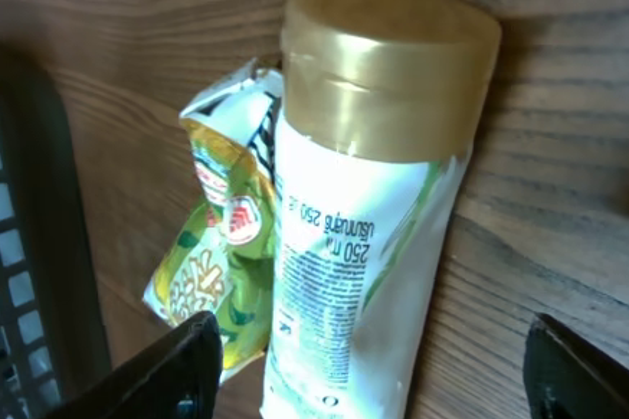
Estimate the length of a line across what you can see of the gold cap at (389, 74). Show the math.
Physical size ≈ 4.5 cm
Edges: (284, 59), (487, 88)
Size in the image = sqrt((487 - 284)^2 + (88 - 59)^2) = 205 px
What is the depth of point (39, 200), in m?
0.341
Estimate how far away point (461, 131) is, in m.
0.104
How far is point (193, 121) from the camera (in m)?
0.137
